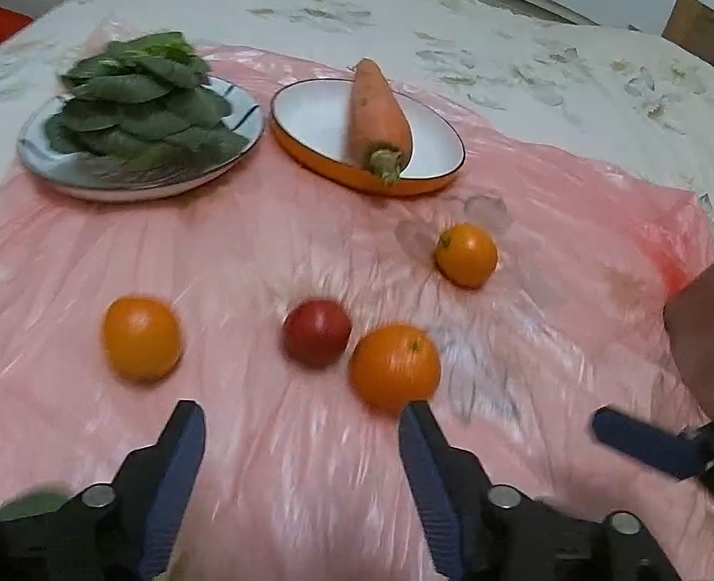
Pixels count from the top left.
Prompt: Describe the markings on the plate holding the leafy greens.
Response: Dark stripes near the rim

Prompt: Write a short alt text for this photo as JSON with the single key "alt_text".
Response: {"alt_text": "Robot gripper above a table with fruit, leafy greens and a carrot"}

Prompt: camera to pixel x=446, y=161 distance pls
(Unit: centimeters) A rough figure will do.
Response: approx. 36 centimeters

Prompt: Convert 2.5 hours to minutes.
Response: 150 minutes

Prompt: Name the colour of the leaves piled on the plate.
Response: Dark green

Prompt: The orange-rimmed dish located at x=431, y=175 and pixel x=213, y=153: which one is nearer to the camera?
Response: pixel x=213, y=153

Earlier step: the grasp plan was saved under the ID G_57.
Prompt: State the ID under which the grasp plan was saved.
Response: The grasp plan was saved under the ID G_57.

Prompt: How much more distant from the viewpoint is the carrot located at x=377, y=118 than the pink plastic sheet located at x=267, y=242 (centimeters)? A rough figure will do.
Response: approx. 5 centimeters

